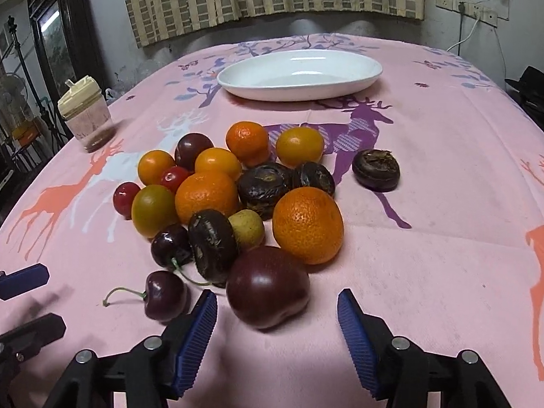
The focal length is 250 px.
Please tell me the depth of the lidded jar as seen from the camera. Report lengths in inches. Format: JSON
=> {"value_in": 11.0}
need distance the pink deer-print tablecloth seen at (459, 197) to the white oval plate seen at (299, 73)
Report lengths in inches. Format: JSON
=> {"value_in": 13.4}
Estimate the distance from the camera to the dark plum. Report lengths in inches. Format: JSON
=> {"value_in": 4.3}
